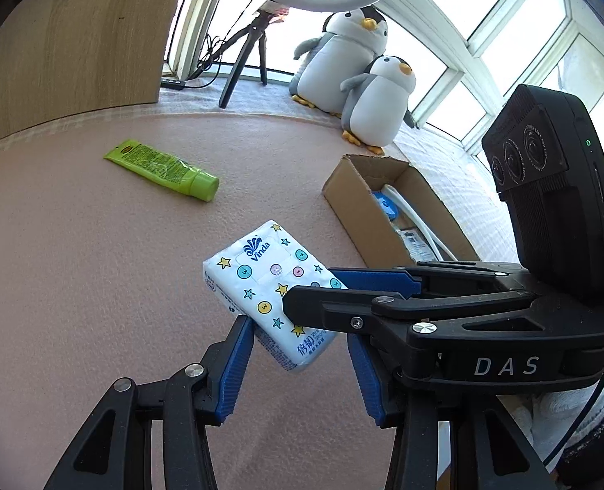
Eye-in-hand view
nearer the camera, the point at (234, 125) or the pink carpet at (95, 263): The pink carpet at (95, 263).
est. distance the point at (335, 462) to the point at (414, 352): 0.176 m.
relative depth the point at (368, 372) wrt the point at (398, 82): -0.308 m.
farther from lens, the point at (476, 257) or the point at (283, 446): The point at (476, 257).
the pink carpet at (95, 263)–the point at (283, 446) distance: 0.212 m.
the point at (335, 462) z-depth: 0.148 m.
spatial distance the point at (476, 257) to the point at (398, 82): 0.344 m.
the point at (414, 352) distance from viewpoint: 0.057 m.
